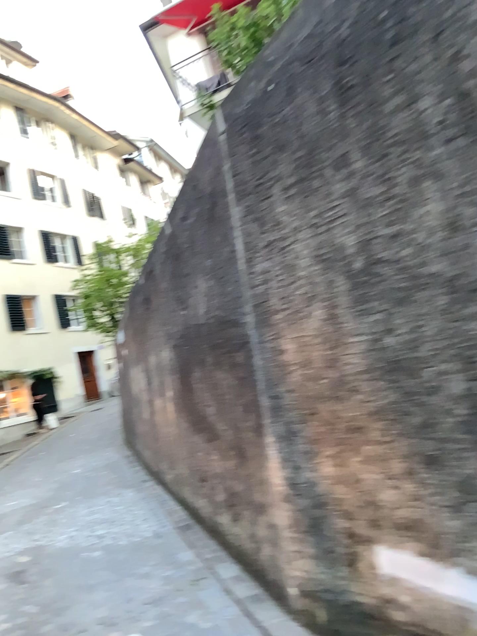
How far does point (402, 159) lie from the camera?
1891 millimetres

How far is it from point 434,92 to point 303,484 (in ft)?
5.78

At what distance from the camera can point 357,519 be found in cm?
218

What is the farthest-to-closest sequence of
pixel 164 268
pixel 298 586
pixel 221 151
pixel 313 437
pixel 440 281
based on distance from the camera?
pixel 164 268 → pixel 221 151 → pixel 298 586 → pixel 313 437 → pixel 440 281

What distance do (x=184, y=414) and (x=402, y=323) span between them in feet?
10.1

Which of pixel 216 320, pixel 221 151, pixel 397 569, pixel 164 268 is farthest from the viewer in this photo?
pixel 164 268

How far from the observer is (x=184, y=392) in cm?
457

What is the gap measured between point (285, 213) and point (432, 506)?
4.63 ft

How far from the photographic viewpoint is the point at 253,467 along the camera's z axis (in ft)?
10.1

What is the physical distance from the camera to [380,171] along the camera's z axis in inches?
78.4

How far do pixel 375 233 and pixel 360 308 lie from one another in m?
0.30

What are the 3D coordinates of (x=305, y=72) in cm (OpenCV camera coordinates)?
(30, -106, 235)

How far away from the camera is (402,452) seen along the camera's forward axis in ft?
6.42

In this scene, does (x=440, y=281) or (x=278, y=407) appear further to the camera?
(x=278, y=407)

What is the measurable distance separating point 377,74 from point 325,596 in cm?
222

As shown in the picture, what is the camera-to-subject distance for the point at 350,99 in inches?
83.0

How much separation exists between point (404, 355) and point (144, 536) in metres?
3.54

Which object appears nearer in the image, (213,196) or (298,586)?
(298,586)

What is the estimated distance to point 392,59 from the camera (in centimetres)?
191

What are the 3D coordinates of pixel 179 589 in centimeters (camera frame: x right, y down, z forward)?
(-38, 179, 341)

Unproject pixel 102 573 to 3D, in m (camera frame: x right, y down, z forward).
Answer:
(-1.01, 1.96, 3.95)

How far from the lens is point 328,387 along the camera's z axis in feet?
7.62

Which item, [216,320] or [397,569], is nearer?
[397,569]
